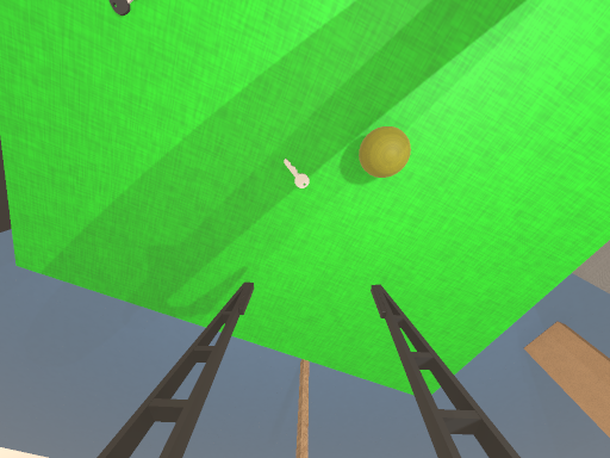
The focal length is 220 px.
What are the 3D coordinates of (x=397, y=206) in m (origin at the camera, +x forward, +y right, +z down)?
(0.342, 0.142, -0.034)

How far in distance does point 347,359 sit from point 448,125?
1.553 ft

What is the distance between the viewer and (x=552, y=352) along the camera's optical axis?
1.55 meters

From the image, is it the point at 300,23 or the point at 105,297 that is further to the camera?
the point at 105,297

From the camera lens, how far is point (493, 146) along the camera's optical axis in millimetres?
303

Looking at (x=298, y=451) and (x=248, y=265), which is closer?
(x=248, y=265)

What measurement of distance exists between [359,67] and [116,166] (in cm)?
36.5

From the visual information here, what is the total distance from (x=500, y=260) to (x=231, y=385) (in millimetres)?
2342

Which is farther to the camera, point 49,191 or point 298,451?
point 298,451

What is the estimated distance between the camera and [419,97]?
0.28m

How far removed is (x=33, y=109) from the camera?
0.30 metres

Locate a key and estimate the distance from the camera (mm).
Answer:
[299, 178], 325 mm

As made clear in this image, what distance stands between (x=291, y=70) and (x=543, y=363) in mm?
2423

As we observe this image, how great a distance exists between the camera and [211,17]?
256 mm

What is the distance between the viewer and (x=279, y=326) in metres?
0.45

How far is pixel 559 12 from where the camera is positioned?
0.25m

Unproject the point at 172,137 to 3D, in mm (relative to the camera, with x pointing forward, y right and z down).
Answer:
(310, -185, -127)

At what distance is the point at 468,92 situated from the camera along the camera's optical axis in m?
0.28

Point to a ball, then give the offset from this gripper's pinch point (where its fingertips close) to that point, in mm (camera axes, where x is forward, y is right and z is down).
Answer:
(384, 152), offset (117, 86, -123)
